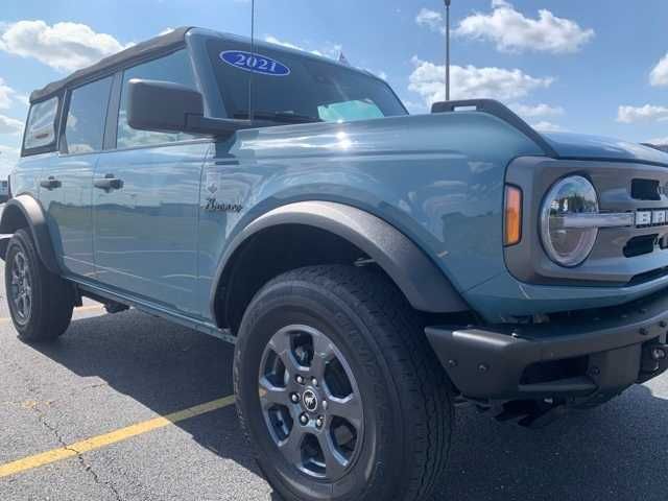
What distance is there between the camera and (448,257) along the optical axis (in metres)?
1.83

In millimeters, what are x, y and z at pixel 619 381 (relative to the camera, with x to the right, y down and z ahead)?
(902, 414, 1810)

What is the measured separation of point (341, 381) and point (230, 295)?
75 centimetres

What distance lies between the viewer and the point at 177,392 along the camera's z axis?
11.7ft

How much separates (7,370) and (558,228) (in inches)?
149

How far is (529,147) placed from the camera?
1753mm

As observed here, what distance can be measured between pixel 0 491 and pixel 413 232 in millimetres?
2036

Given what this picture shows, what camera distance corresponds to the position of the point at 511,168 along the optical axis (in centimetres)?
173

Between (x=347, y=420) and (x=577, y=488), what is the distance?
114cm

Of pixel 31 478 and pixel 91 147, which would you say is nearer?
pixel 31 478

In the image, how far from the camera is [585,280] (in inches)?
70.2

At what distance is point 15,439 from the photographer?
9.43ft

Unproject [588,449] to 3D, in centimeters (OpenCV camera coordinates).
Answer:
(124, 97, 280)

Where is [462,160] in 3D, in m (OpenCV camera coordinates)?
(0.40, -0.28, 1.80)

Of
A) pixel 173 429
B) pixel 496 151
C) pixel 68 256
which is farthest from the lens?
pixel 68 256

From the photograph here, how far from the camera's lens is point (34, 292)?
431 cm

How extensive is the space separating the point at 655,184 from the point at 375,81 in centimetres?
228

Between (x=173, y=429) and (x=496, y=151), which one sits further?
(x=173, y=429)

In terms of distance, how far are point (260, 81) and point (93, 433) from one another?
2.05 meters

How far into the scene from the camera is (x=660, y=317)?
188 centimetres

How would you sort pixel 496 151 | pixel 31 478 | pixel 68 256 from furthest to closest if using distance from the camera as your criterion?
pixel 68 256 > pixel 31 478 > pixel 496 151

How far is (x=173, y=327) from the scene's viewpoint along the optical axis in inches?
202

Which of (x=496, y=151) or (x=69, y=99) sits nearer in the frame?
(x=496, y=151)
